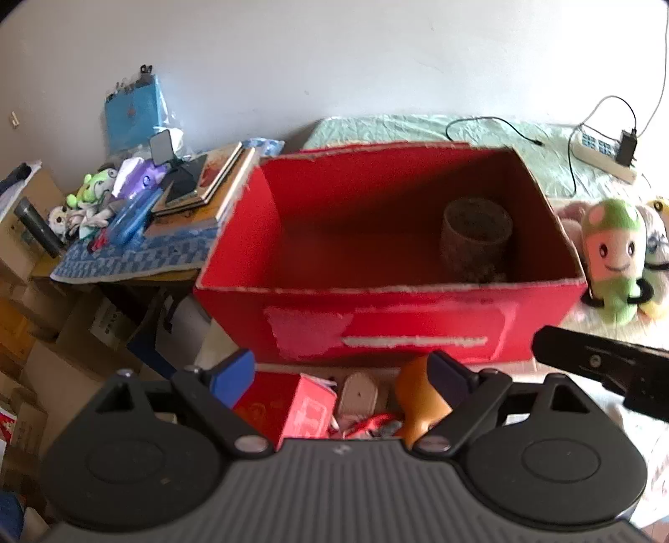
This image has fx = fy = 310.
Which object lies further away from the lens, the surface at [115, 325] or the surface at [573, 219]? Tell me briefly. The surface at [115, 325] sits farther back.
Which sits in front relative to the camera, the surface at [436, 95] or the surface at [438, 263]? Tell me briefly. The surface at [438, 263] is closest.
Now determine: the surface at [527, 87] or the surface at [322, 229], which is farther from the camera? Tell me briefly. the surface at [527, 87]
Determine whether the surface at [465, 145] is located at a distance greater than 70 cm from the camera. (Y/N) N
